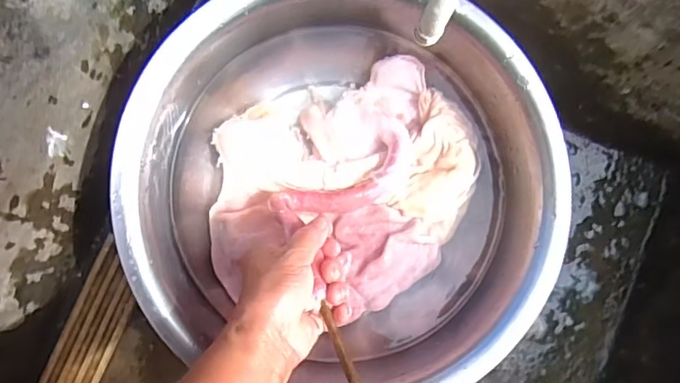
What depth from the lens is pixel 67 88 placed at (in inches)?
14.54

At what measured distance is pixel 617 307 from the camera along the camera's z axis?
52.8 centimetres

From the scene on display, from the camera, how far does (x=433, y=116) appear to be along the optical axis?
0.475 metres

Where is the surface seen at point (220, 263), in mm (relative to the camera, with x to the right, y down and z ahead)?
(-101, 61, 455)

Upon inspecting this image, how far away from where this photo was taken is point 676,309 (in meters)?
0.483

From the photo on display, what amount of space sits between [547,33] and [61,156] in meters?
0.383

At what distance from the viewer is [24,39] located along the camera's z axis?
1.045ft

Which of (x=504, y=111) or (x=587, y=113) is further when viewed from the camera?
(x=587, y=113)

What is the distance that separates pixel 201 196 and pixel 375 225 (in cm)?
15.4

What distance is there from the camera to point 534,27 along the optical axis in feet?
1.404

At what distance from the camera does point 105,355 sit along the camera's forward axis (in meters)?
0.466

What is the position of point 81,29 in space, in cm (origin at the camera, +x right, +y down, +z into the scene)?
(-17.4, -10.9, 36.3)

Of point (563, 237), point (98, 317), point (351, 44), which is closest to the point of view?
point (563, 237)

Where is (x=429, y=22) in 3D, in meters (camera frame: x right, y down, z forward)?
(0.053, -0.100, 0.318)

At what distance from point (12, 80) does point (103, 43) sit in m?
0.083

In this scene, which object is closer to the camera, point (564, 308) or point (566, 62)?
point (566, 62)

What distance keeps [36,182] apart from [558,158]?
1.282ft

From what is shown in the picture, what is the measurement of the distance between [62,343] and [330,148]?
28.6 centimetres

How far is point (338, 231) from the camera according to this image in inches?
18.55

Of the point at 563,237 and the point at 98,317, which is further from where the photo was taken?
the point at 98,317

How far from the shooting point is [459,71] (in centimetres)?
47.4

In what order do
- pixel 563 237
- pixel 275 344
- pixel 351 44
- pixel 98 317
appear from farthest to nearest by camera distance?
pixel 351 44 → pixel 98 317 → pixel 563 237 → pixel 275 344

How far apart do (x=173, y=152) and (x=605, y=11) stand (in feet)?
1.126
